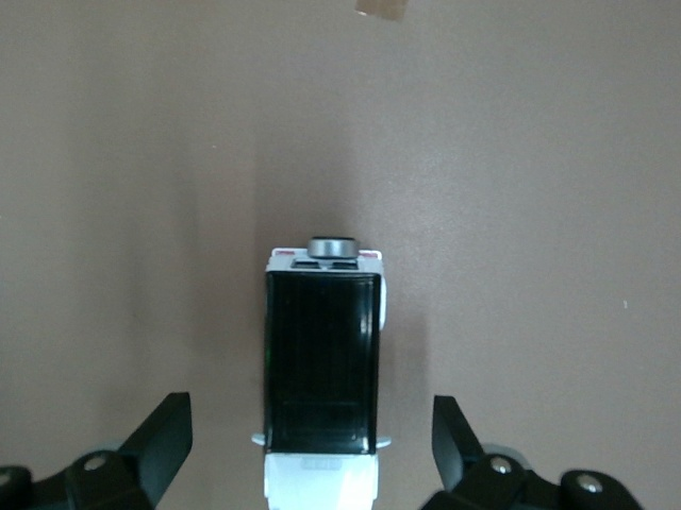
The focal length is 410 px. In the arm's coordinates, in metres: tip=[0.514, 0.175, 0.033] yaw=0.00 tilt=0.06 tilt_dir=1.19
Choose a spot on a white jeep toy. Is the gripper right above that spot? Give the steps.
White jeep toy: at (321, 367)
Where the gripper would land: (315, 406)
Gap right in the image ~ 0.003 m
Gap up in the image ~ 0.018 m
Image right, in the arm's axes = (cos(yaw), sin(yaw)) = (cos(0.00), sin(0.00)) = (1.000, 0.000)
Image up, in the arm's axes = (-sin(yaw), cos(yaw)) = (0.000, 1.000)
Move = gap right * image right + gap up * image up = 0.003 * (1.000, 0.000) + 0.018 * (0.000, 1.000) = (0.003, 0.018) m
Goal = tip + move = (0.514, 0.175) + (0.003, 0.018) = (0.517, 0.193) m
Length of the move = sqrt(0.003**2 + 0.018**2) = 0.018 m
Lined up (within 0.02 m)? 0.018 < 0.02, so yes
